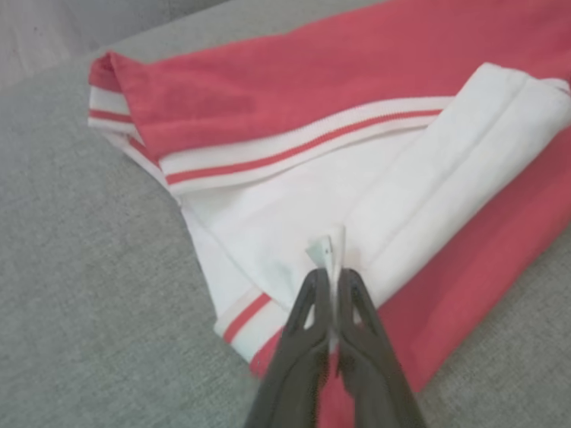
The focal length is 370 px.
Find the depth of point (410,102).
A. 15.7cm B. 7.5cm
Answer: A
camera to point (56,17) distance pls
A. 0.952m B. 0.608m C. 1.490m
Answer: A
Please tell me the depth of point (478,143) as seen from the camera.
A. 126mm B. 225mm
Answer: A
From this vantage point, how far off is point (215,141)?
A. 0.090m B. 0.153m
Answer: B
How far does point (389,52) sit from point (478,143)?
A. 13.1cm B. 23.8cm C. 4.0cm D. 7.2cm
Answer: D
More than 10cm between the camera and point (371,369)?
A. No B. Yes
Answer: A
